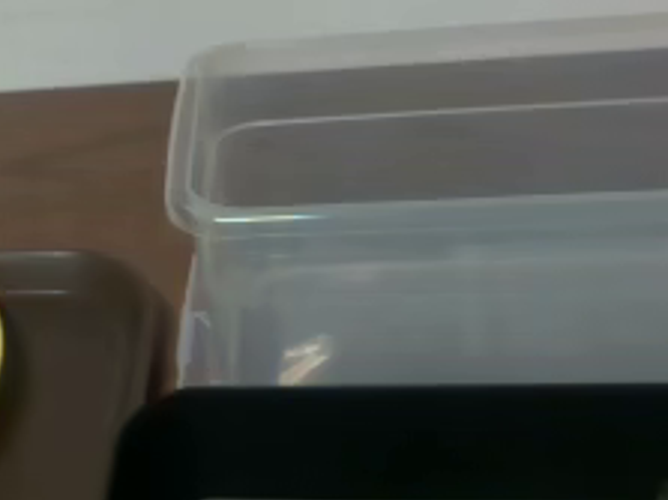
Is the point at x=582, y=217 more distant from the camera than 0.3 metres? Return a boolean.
true
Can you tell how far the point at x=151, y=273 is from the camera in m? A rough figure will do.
0.43
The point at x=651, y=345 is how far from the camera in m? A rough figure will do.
0.39
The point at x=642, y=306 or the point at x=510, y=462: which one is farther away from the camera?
point at x=642, y=306
